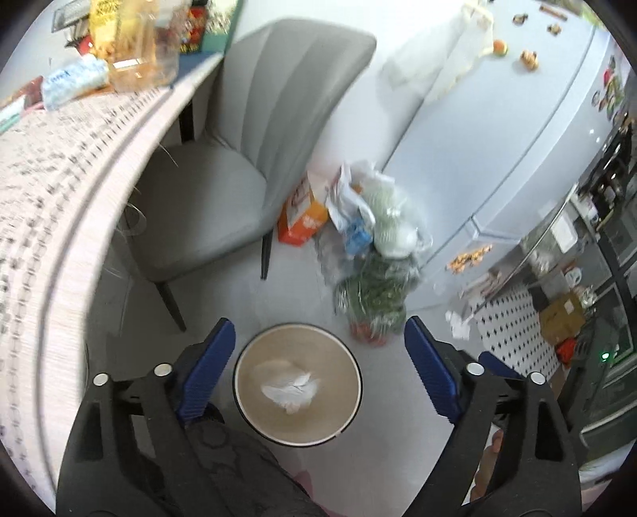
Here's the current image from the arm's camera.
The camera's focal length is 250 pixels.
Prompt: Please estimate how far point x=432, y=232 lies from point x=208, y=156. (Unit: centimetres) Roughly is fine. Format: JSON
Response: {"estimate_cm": 77}

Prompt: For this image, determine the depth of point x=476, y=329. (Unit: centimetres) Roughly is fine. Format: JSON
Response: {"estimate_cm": 119}

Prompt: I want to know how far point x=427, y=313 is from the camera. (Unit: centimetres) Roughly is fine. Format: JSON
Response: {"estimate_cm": 112}

